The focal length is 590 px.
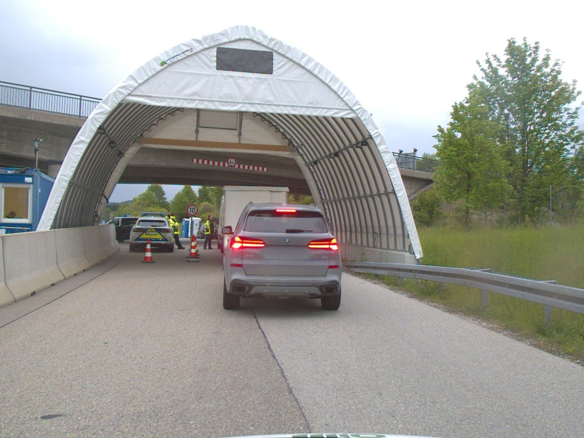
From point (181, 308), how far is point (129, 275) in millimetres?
5939

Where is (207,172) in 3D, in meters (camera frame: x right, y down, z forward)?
(-6.39, -3.38, 44.74)

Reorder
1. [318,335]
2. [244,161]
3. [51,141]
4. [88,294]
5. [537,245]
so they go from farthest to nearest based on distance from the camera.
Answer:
[244,161] > [51,141] > [537,245] > [88,294] > [318,335]

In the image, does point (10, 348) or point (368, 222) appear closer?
point (10, 348)

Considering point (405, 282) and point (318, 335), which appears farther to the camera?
point (405, 282)

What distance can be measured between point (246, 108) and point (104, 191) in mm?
11222

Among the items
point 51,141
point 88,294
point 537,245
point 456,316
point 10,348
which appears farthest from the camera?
point 51,141

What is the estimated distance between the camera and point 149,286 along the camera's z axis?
13113mm

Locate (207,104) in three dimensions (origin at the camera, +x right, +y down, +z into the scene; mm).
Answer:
(-2350, -3026, 16474)

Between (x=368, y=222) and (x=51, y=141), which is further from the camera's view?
(x=51, y=141)

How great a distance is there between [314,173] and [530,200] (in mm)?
14278

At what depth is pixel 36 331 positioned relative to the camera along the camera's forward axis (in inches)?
309

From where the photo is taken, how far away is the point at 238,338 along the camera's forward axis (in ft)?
24.9

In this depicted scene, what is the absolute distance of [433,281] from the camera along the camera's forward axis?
12.8 metres

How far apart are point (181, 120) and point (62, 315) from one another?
58.8 feet

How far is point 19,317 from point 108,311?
1.29 meters

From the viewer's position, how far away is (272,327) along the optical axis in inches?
329

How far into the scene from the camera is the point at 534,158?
107 feet

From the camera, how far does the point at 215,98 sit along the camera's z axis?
651 inches

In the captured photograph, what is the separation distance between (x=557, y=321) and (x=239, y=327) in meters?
4.74

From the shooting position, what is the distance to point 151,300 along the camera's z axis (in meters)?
10.9

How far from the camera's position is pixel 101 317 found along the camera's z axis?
8.91 metres

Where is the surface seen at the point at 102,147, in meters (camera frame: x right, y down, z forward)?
(-6.37, -2.28, 19.95)
